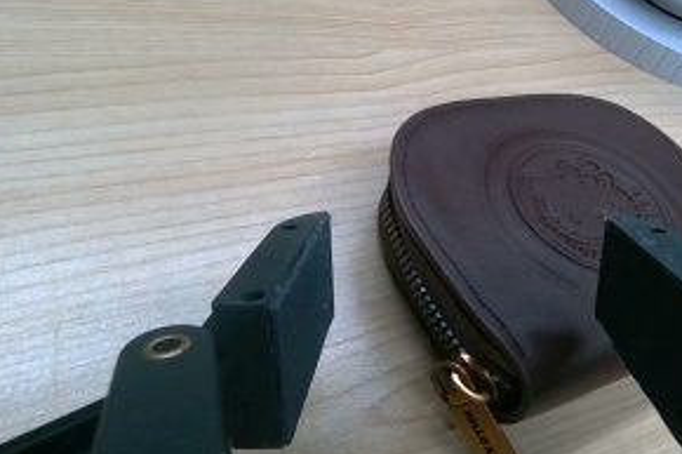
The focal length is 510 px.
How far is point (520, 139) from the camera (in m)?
0.148
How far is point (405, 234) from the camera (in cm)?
12.2
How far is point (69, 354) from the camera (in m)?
0.109
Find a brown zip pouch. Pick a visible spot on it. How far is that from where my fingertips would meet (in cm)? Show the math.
Where the fingertips would meet: pixel (462, 255), depth ≈ 11.4 cm
Brown zip pouch: pixel (516, 168), depth ≈ 14.0 cm
Forward = object depth − fingertip depth = 14.0 − 11.4 = 2.6 cm
Right of the fingertips ≈ 1.7 cm
Down from the fingertips ≈ -2.2 cm
Straight-line distance = √(forward² + right² + down²) = √(2.6² + 1.7² + (-2.2)²) = 3.8 cm
